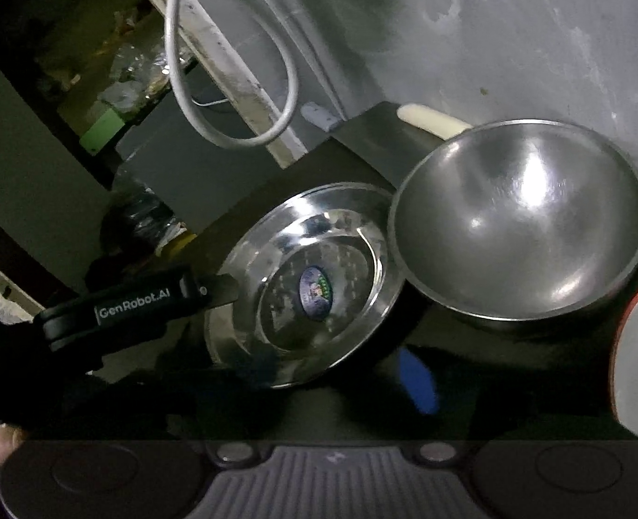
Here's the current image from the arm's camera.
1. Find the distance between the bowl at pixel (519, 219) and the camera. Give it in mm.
Close to 151 mm.
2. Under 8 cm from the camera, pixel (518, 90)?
nope
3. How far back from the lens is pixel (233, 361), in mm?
Approximately 207 mm.
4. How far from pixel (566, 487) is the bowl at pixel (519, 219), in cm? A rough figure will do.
Just about 14 cm.
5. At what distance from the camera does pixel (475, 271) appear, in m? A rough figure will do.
The depth is 0.16 m.
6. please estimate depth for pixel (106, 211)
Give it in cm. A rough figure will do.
151 cm or so.
